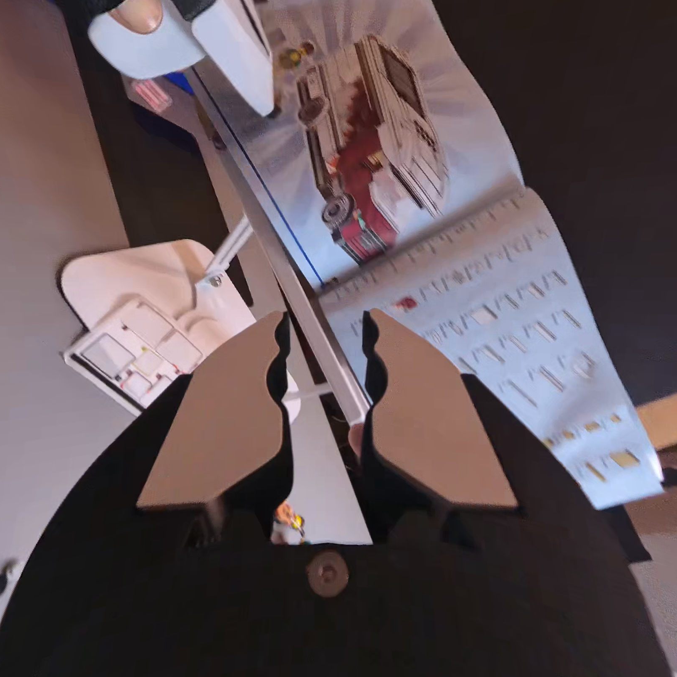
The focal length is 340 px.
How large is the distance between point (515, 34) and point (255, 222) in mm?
168

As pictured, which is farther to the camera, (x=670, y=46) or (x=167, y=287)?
(x=167, y=287)

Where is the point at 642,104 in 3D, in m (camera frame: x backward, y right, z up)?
(-0.174, 0.151, 0.117)

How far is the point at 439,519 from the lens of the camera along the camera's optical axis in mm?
64

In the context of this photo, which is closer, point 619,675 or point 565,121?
point 619,675

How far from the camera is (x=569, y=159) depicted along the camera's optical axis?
18.1 cm

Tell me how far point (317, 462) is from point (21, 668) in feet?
1.200

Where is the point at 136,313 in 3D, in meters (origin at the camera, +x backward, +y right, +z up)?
(-0.271, -0.166, 0.020)

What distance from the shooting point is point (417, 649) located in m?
0.043

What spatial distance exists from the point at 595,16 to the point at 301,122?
155 mm

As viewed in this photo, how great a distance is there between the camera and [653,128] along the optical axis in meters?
0.175

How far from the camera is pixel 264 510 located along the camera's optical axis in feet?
0.242

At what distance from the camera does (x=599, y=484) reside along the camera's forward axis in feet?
0.666

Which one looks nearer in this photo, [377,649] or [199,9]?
[377,649]

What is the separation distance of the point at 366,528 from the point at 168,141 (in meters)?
0.528

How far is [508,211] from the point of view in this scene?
17.9 cm

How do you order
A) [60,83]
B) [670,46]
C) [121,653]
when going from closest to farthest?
[121,653] < [670,46] < [60,83]

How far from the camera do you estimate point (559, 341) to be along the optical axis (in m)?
0.189

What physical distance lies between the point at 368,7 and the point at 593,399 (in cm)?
24.6

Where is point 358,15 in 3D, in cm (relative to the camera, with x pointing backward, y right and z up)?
(-18.1, 1.0, 17.3)

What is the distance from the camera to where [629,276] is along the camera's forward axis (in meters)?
0.183

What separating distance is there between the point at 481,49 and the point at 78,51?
1.334 feet

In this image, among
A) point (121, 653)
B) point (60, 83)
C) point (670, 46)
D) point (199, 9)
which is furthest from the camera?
point (60, 83)
